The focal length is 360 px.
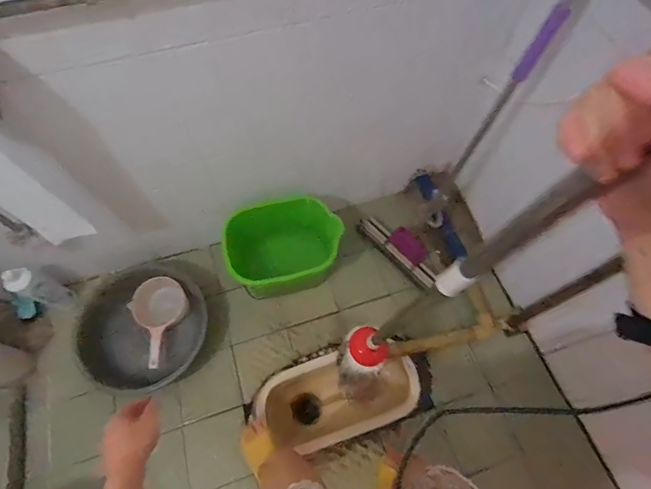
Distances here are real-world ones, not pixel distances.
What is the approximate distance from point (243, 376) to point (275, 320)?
20.8cm

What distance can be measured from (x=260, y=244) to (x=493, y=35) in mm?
848

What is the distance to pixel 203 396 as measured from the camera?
1185 mm

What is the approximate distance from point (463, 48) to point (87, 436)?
5.105 ft

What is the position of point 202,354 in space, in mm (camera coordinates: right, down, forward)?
(-411, 368, 1216)

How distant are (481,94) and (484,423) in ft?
3.170

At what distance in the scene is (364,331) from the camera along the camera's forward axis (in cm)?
77.9

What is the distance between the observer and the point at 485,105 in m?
1.059

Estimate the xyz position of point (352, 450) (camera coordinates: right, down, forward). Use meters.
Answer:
(0.082, 0.625, 1.107)

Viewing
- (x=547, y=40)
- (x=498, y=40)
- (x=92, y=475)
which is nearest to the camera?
(x=547, y=40)

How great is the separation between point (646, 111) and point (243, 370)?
1.236 m

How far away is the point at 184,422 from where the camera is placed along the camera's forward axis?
1146 mm

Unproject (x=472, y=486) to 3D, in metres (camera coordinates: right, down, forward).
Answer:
(0.229, 0.378, 0.569)

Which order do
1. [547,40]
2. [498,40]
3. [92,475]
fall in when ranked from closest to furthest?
[547,40], [498,40], [92,475]

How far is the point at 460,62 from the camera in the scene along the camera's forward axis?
1030 mm

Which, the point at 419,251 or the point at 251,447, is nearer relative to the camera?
the point at 251,447

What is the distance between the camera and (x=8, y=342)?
1.242 metres

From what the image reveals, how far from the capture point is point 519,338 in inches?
46.85

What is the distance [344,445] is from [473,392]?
43.8cm

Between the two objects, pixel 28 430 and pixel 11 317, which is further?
pixel 11 317

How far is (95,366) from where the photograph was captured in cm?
113.4

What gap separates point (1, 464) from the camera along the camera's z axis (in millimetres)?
1156

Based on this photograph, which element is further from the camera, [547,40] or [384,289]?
[384,289]
